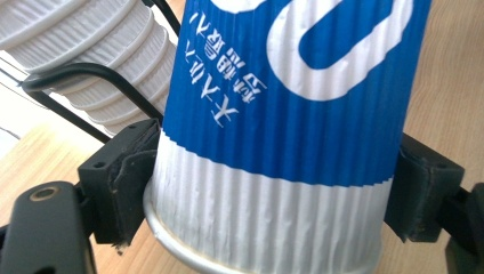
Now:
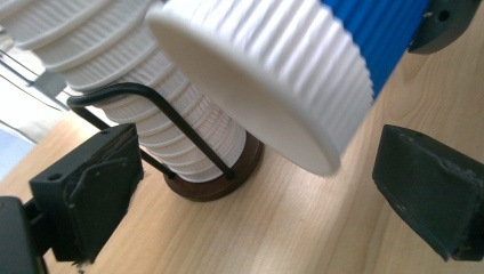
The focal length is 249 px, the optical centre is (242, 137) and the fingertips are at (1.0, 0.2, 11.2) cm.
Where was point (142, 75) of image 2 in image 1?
[101, 55]
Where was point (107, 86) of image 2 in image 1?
[62, 66]
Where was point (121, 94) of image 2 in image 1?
[78, 75]
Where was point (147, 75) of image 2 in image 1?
[107, 55]
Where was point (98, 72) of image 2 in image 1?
[50, 50]
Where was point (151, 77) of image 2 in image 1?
[112, 57]
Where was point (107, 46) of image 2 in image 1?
[57, 18]
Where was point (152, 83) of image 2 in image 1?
[113, 65]
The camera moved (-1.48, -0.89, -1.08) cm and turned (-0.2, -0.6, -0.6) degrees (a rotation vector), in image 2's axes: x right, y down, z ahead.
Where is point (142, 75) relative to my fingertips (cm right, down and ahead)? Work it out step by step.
Same point in image 1: (101, 55)
Lens distortion: small
Without the rotation = (101, 55) rotated by (0.2, 0.6, 0.6) degrees = (105, 53)
Shift in x = 105 - 142 = -37 px
Pixels from centre = 105 - 242 = -137 px
Depth = (focal length * move right - pixels from centre * move ahead) / shift = (249 * (-1.48) - (-137) * (-1.08)) / (-37) = (-368.52 - 147.96) / (-37) = -516.48 / (-37) = 14.0 cm
Right of the camera = (x - centre x) * depth / focal length = (142 - 242) * 14.0 / 249 = -5.6 cm
Down from the camera = (y - centre y) * depth / focal length = (75 - 137) * 14.0 / 249 = -3.5 cm
Offset = (right, down, depth) - fingertips = (-5.6, -3.5, 14.0) - (1.0, 0.2, 11.2) = (-6.6, -3.7, 2.8) cm
Between the fingers? no
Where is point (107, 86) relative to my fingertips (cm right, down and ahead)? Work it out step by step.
Same point in image 1: (62, 66)
Lens distortion: small
Without the rotation = (62, 66) rotated by (0.2, 0.6, 0.6) degrees = (67, 64)
Shift in x = 67 - 107 = -40 px
Pixels from centre = 67 - 242 = -175 px
Depth = (focal length * move right - pixels from centre * move ahead) / shift = (249 * (-1.48) - (-175) * (-1.08)) / (-40) = (-368.52 - 189) / (-40) = -557.52 / (-40) = 13.9 cm
Right of the camera = (x - centre x) * depth / focal length = (107 - 242) * 13.9 / 249 = -7.5 cm
Down from the camera = (y - centre y) * depth / focal length = (86 - 137) * 13.9 / 249 = -2.8 cm
Offset = (right, down, depth) - fingertips = (-7.5, -2.8, 13.9) - (1.0, 0.2, 11.2) = (-8.5, -3.0, 2.7) cm
Between the fingers? no
